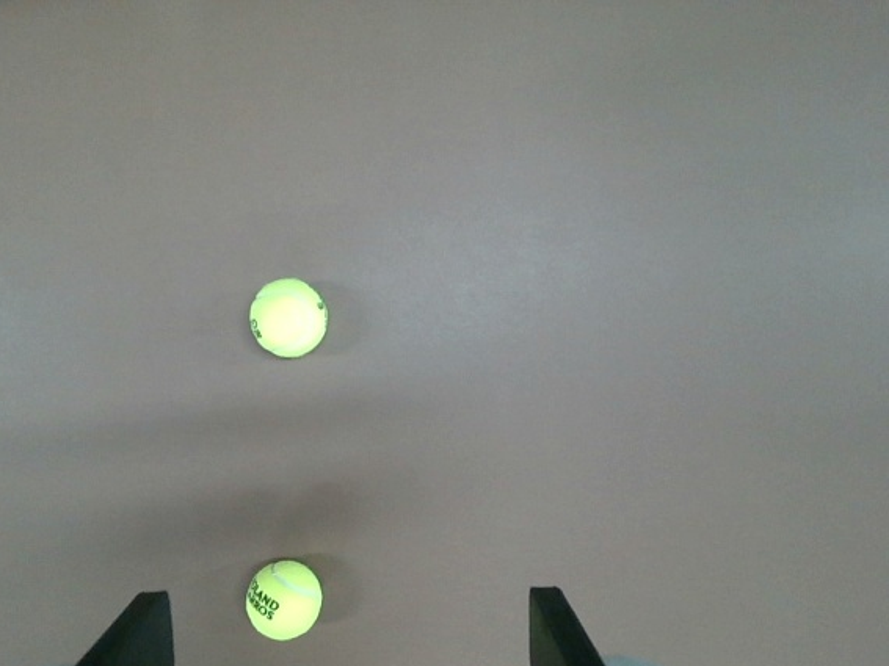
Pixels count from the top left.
What is the forward (approach-axis) distance from the jaw tips to the tennis ball at (284, 591)?
[a] 74.0cm
[b] 34.3cm
[c] 50.3cm

b

How far to the left or right of where the gripper is pointing is the tennis ball at (284, 591)?
[a] 7.8cm right
[b] 7.8cm left

b

